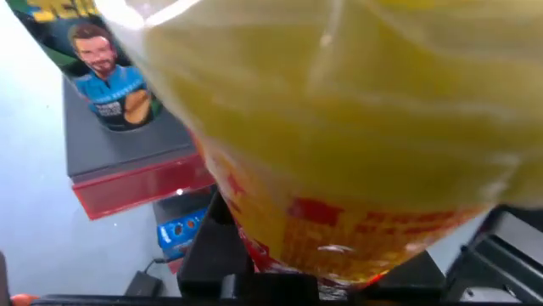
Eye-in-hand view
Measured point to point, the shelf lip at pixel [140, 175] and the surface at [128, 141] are 3 cm apart.
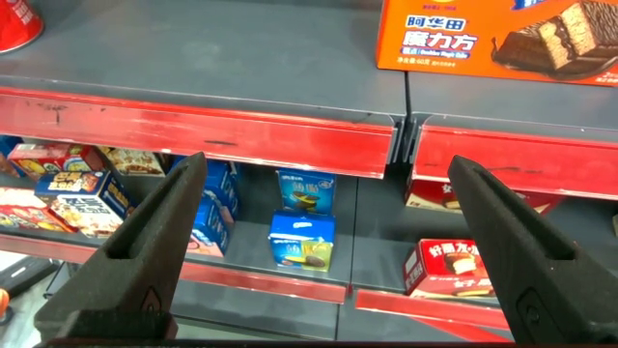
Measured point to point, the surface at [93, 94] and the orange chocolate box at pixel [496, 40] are 29 cm apart.
